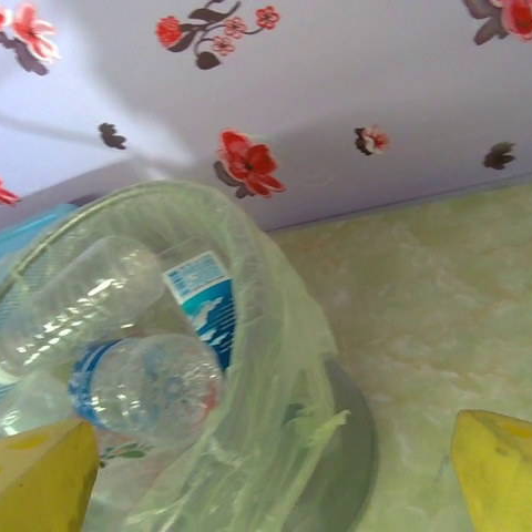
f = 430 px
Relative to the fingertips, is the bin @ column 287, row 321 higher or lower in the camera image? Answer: higher
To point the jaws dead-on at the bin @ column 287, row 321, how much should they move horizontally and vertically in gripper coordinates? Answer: 0.009 m to the right, 0.046 m down
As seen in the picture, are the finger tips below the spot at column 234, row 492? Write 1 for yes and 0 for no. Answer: 0
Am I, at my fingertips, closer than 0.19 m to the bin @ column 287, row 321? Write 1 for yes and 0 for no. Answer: 1
